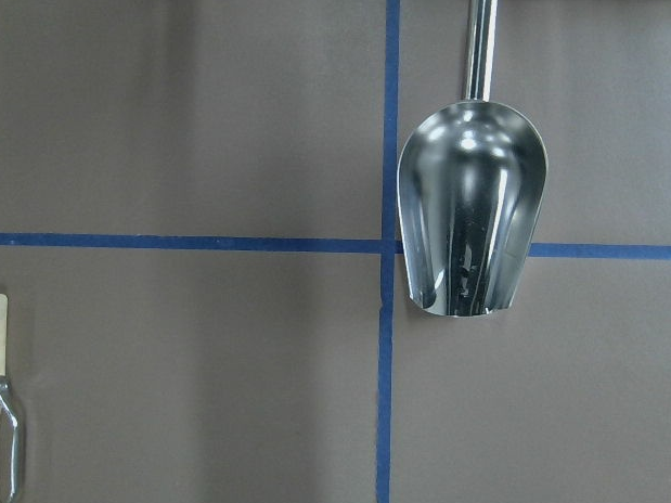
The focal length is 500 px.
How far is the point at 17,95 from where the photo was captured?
39.0 centimetres

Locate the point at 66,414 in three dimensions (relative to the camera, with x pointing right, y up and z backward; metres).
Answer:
(-0.203, -0.124, -0.379)

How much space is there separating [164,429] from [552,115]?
1.212 ft

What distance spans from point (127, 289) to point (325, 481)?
20.5 centimetres

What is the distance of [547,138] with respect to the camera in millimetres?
366

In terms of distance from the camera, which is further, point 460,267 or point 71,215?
point 71,215

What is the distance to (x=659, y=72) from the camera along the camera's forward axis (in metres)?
0.363

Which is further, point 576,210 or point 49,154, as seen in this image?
point 49,154

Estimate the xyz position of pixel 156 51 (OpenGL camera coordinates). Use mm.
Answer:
(-138, 154, -385)

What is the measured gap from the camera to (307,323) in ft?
1.220

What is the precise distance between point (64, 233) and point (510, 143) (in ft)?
1.086

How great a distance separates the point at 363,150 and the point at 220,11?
0.154m

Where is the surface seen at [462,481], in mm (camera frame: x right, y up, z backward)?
(91, -166, -362)

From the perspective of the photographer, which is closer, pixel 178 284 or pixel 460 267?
pixel 460 267

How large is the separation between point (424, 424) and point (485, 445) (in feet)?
0.149

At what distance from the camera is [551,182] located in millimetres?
366

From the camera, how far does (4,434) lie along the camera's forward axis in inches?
14.88

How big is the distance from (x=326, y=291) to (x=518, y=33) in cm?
23.8

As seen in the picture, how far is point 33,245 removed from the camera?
1.264 ft

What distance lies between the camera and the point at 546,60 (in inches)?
14.48

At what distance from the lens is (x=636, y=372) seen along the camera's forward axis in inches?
14.08
